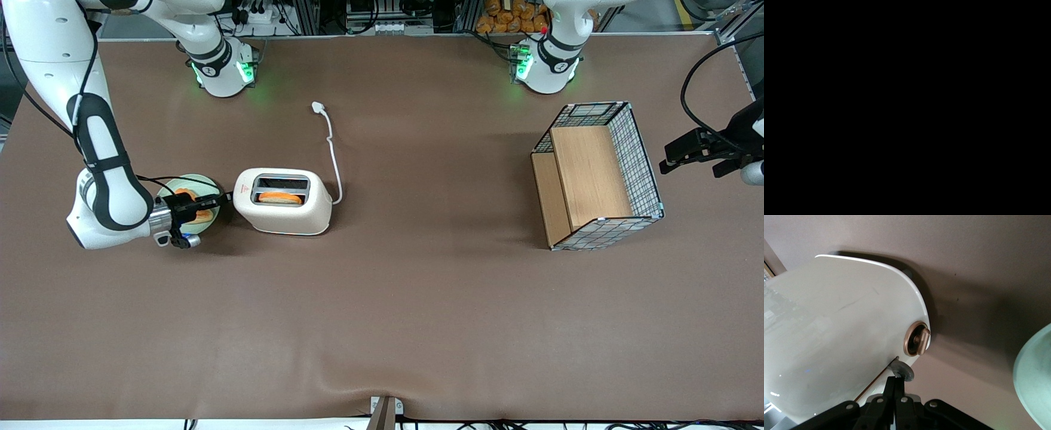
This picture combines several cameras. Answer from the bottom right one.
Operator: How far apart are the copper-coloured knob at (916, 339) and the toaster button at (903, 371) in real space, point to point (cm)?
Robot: 4.1 cm.
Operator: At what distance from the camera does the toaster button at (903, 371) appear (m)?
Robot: 0.154 m.
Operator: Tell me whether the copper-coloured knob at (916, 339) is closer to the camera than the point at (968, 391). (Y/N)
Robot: Y.
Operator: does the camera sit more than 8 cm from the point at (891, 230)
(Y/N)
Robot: Y.
